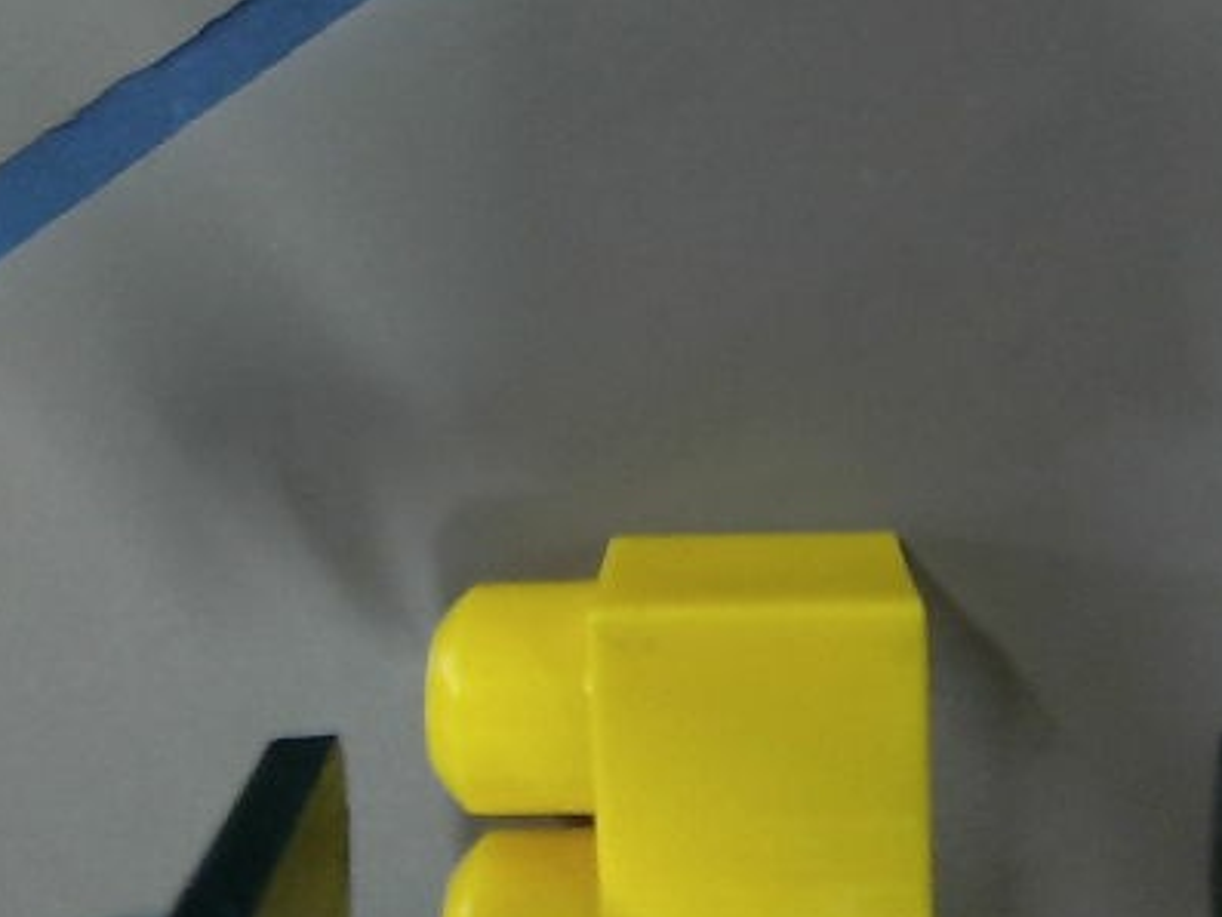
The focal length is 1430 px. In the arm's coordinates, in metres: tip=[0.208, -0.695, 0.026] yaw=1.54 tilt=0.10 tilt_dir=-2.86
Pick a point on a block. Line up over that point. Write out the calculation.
Block: at (718, 740)
Spot straight below the gripper: (789, 760)
Gap right in the image: about -0.007 m
Gap up in the image: about 0.004 m
Image right, in the arm's axes = (cos(yaw), sin(yaw)) = (cos(1.54), sin(1.54)) = (0.031, 1.000)
Image up, in the arm's axes = (-sin(yaw), cos(yaw)) = (-1.000, 0.031)
Move = gap right * image right + gap up * image up = -0.007 * (0.031, 1.000) + 0.004 * (-1.000, 0.031) = (-0.004, -0.007) m
Goal = tip + move = (0.208, -0.695) + (-0.004, -0.007) = (0.204, -0.702) m
Length of the move = sqrt((-0.004)^2 + (-0.007)^2) = 0.008 m
Already lined up (within 0.02 m)? 0.008 < 0.02, so yes
